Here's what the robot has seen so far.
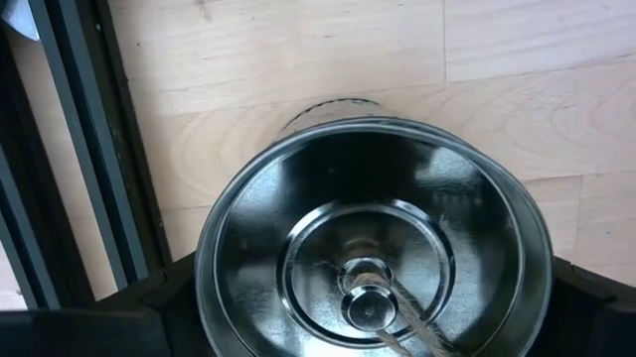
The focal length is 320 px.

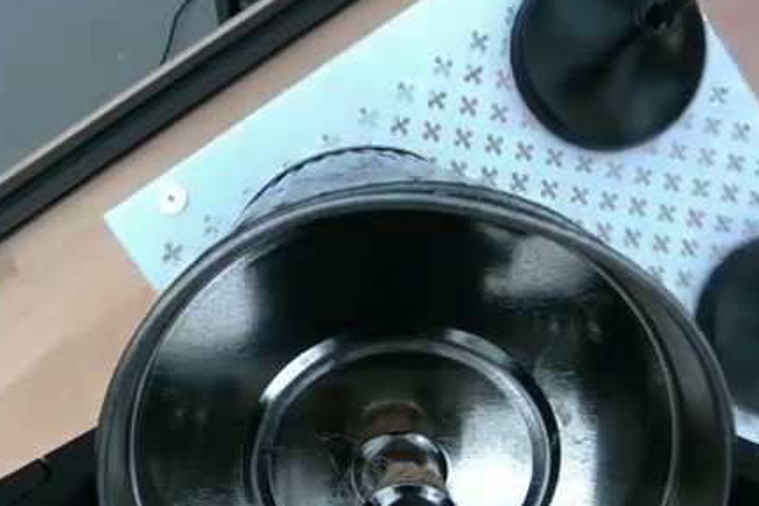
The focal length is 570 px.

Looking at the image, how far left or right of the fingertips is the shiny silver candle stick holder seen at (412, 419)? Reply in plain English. The TCP must translate sideways to align with the shiny silver candle stick holder seen at (412, 419), by 0.2 cm right.
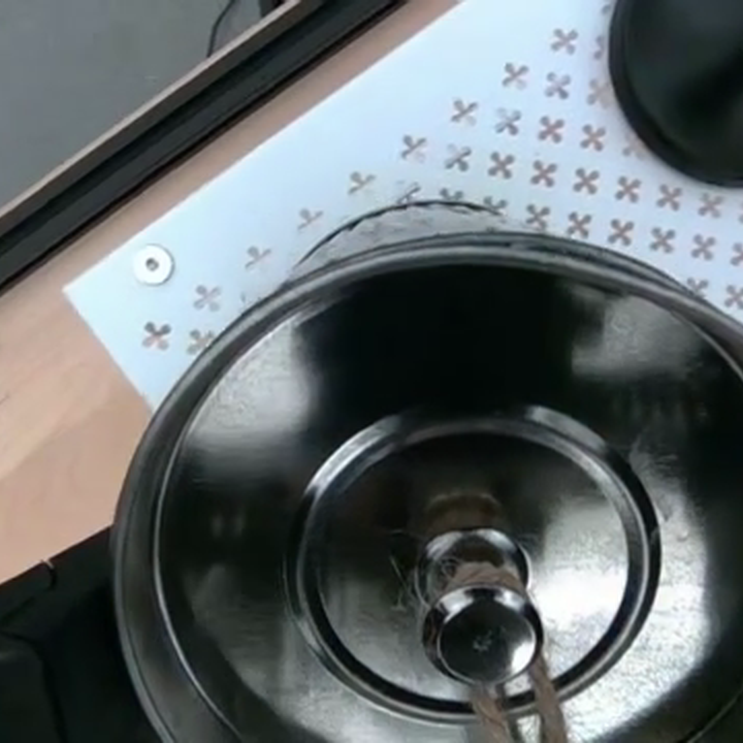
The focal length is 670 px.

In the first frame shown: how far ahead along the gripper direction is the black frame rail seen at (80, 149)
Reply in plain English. Ignoring sideways offset, the black frame rail seen at (80, 149) is ahead of the fingertips along the tool axis by 3.9 cm.
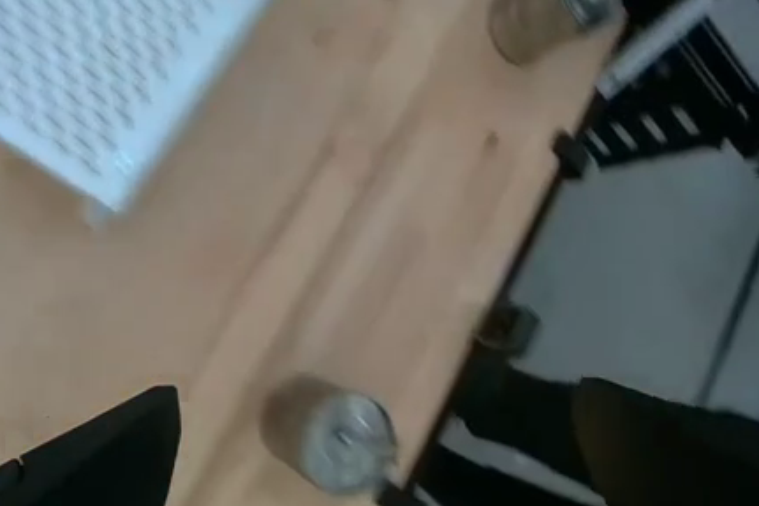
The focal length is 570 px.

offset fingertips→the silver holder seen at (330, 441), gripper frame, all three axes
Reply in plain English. The hand-frame displacement from the fingertips to the silver holder seen at (330, 441) is 0.4 cm left, 17.3 cm down and 24.6 cm forward.
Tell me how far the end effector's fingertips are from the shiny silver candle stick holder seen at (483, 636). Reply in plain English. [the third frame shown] Distance from the claw tips to the shiny silver candle stick holder seen at (483, 636) is estimated at 4.7 cm.
